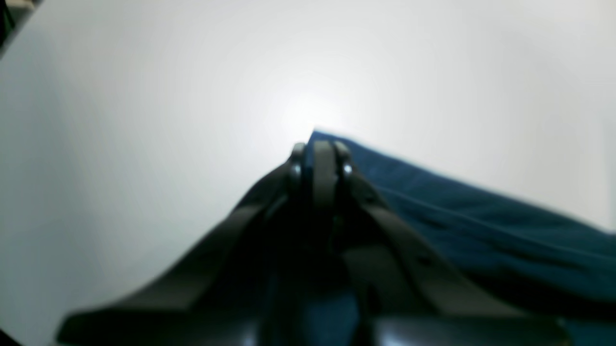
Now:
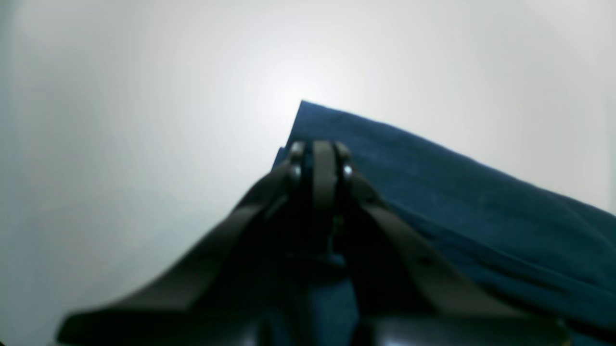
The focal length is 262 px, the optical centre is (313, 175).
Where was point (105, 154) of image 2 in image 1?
[158, 180]
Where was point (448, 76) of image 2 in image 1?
[452, 102]
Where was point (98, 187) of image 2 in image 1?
[152, 208]
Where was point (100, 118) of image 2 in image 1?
[153, 150]
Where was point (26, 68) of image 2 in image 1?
[93, 110]
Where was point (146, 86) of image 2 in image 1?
[190, 121]
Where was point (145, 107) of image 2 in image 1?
[189, 139]
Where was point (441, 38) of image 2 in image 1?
[444, 68]
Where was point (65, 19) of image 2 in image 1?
[123, 68]
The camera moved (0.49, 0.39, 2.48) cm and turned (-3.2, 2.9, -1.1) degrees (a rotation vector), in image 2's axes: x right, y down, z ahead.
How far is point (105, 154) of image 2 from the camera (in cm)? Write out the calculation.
Match in image 1: (158, 180)
Lens distortion: small
Without the rotation = (158, 180) rotated by (3.2, -2.9, 1.1) degrees = (139, 162)
Disparity in x = 139 - 105 = 34 px
Pixels from centre = 139 - 313 = -174 px
Depth = (focal length · move right - pixels from centre · move ahead) / disparity = (262 · 0.49 - (-174) · 2.48) / 34 = (128.38 - (-431.52)) / 34 = 559.9 / 34 = 16.5 cm
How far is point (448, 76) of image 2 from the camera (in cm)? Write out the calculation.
Match in image 1: (452, 102)
Lens distortion: small
Without the rotation = (452, 102) rotated by (3.2, -2.9, 1.1) degrees = (439, 91)
Disparity in y = 91 - 76 = 15 px
Pixels from centre = 91 - 175 = -84 px
Depth = (focal length · move down - pixels from centre · move ahead) / disparity = (262 · 0.39 - (-84) · 2.48) / 15 = (102.18 - (-208.32)) / 15 = 310.5 / 15 = 20.7 cm
